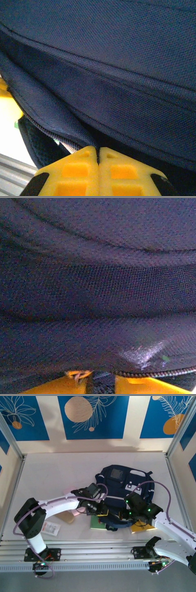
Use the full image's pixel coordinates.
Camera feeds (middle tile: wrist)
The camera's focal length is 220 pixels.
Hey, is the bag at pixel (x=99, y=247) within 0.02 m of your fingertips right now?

No.

